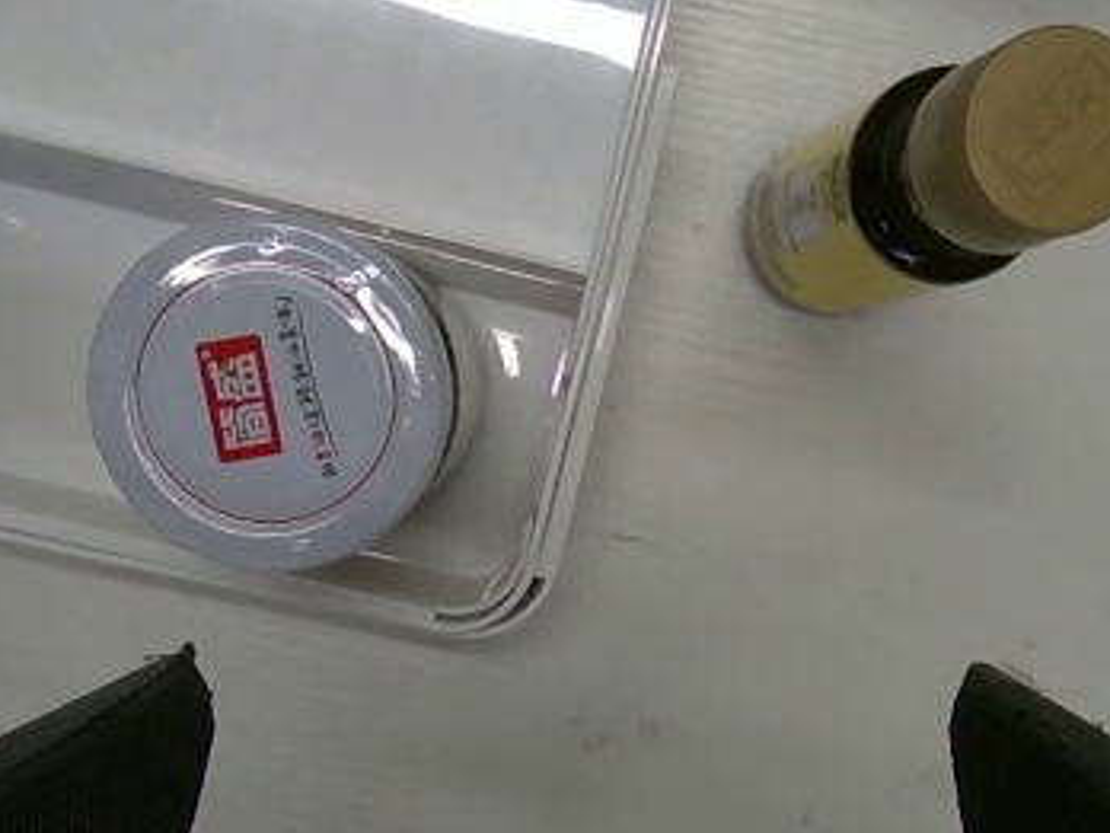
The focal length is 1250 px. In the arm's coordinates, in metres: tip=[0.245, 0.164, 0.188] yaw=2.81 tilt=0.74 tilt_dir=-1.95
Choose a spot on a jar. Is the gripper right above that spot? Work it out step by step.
Jar: pixel (285, 387)
Where the gripper would land: (573, 536)
Offset right in the image ≈ -0.049 m
Offset up in the image ≈ 0.034 m
Image right, in the arm's axes = (cos(yaw), sin(yaw)) = (cos(2.81), sin(2.81)) = (-0.946, 0.326)
Image up, in the arm's axes = (-sin(yaw), cos(yaw)) = (-0.326, -0.946)
Move = offset right × image right + offset up × image up = -0.049 × (-0.946, 0.326) + 0.034 × (-0.326, -0.946) = (0.035, -0.048) m
Target = tip + move = (0.245, 0.164) + (0.035, -0.048) = (0.280, 0.116) m
Distance to move = √(0.035² + (-0.048)²) = 0.059 m
Lined up (within 0.02 m)? 0.059 ≥ 0.02, so no
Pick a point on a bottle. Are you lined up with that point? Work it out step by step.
Bottle: pixel (1006, 151)
Where the gripper would land: (573, 536)
Offset right in the image ≈ 0.058 m
Offset up in the image ≈ 0.068 m
Image right, in the arm's axes = (cos(yaw), sin(yaw)) = (cos(2.81), sin(2.81)) = (-0.946, 0.326)
Image up, in the arm's axes = (-sin(yaw), cos(yaw)) = (-0.326, -0.946)
Move = offset right × image right + offset up × image up = 0.058 × (-0.946, 0.326) + 0.068 × (-0.326, -0.946) = (-0.077, -0.045) m
Target = tip + move = (0.245, 0.164) + (-0.077, -0.045) = (0.168, 0.119) m
Distance to move = √((-0.077)² + (-0.045)²) = 0.089 m
Lined up (within 0.02 m)? 0.089 ≥ 0.02, so no
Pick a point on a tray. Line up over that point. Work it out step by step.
Tray: pixel (59, 23)
Where the gripper would land: (573, 536)
Offset right in the image ≈ -0.121 m
Offset up in the image ≈ 0.117 m
Image right, in the arm's axes = (cos(yaw), sin(yaw)) = (cos(2.81), sin(2.81)) = (-0.946, 0.326)
Image up, in the arm's axes = (-sin(yaw), cos(yaw)) = (-0.326, -0.946)
Move = offset right × image right + offset up × image up = -0.121 × (-0.946, 0.326) + 0.117 × (-0.326, -0.946) = (0.076, -0.150) m
Target = tip + move = (0.245, 0.164) + (0.076, -0.150) = (0.321, 0.014) m
Distance to move = √(0.076² + (-0.150)²) = 0.168 m
Already lined up (within 0.02 m)? 0.168 ≥ 0.02, so no
